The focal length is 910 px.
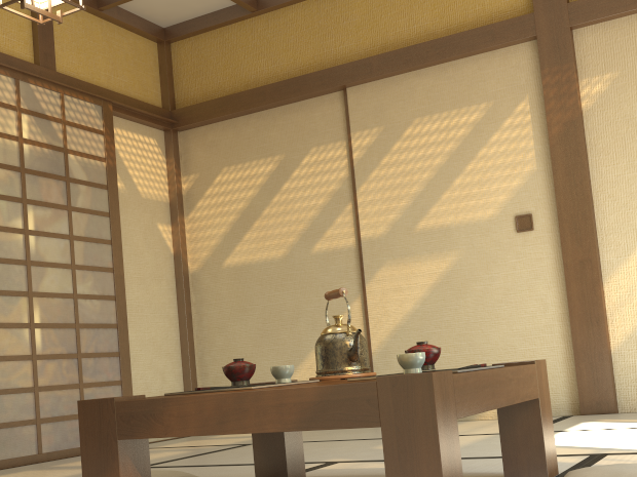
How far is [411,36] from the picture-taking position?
234 inches

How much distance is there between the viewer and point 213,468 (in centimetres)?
381

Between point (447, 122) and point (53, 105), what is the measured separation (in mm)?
2428

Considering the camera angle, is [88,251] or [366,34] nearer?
[88,251]

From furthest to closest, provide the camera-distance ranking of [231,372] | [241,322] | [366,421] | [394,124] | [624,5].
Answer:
[241,322] → [394,124] → [624,5] → [231,372] → [366,421]

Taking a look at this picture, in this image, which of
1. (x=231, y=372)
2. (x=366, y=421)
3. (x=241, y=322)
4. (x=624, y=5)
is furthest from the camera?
(x=241, y=322)

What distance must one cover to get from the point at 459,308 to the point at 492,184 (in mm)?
780

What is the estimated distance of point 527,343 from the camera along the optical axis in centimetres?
543

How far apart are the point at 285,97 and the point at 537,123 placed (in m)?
1.71

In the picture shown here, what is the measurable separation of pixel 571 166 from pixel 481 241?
0.69 m

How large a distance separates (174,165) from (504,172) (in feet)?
7.91

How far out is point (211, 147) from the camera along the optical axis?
21.7 ft

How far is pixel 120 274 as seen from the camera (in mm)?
5826

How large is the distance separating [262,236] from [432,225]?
125 cm

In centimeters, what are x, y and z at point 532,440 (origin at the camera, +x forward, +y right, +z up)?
(269, 63, -60)

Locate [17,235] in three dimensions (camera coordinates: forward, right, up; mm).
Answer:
(5082, -1702, 19)

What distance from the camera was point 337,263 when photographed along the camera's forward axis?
19.9 feet

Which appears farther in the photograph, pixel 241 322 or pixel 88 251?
pixel 241 322

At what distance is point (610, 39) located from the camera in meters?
5.38

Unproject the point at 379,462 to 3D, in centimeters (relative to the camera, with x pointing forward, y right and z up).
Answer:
(353, 24, -87)

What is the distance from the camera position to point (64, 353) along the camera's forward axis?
5262 mm

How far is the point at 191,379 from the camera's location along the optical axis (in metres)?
6.41

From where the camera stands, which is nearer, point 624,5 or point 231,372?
point 231,372
